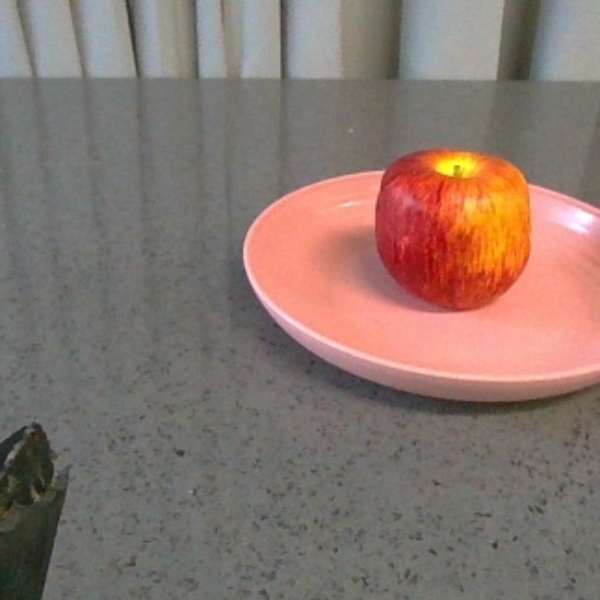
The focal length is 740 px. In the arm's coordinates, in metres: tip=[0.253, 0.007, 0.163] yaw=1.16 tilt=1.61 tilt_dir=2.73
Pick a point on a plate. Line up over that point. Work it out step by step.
Plate: pixel (591, 303)
Where the gripper would land: below the image
Error right in the image: about 0.136 m
Error up in the image: about 0.218 m
Image right, in the arm's axes = (cos(yaw), sin(yaw)) = (cos(1.16), sin(1.16)) = (0.399, 0.917)
Image up, in the arm's axes = (-sin(yaw), cos(yaw)) = (-0.917, 0.399)
Move = error right * image right + error up * image up = 0.136 * (0.399, 0.917) + 0.218 * (-0.917, 0.399) = (-0.146, 0.212) m
Goal = tip + move = (0.253, 0.007) + (-0.146, 0.212) = (0.107, 0.219) m
Distance to move = sqrt((-0.146)^2 + 0.212^2) = 0.257 m
Lined up to begin with (within 0.02 m)? 0.257 >= 0.02, so no
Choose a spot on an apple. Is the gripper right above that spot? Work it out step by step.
Apple: pixel (452, 207)
Where the gripper would land: below the image
Error right in the image: about 0.061 m
Error up in the image: about 0.202 m
Image right, in the arm's axes = (cos(yaw), sin(yaw)) = (cos(1.16), sin(1.16)) = (0.399, 0.917)
Image up, in the arm's axes = (-sin(yaw), cos(yaw)) = (-0.917, 0.399)
Move = error right * image right + error up * image up = 0.061 * (0.399, 0.917) + 0.202 * (-0.917, 0.399) = (-0.161, 0.137) m
Goal = tip + move = (0.253, 0.007) + (-0.161, 0.137) = (0.092, 0.144) m
Distance to move = sqrt((-0.161)^2 + 0.137^2) = 0.211 m
Lined up (within 0.02 m)? 0.211 >= 0.02, so no
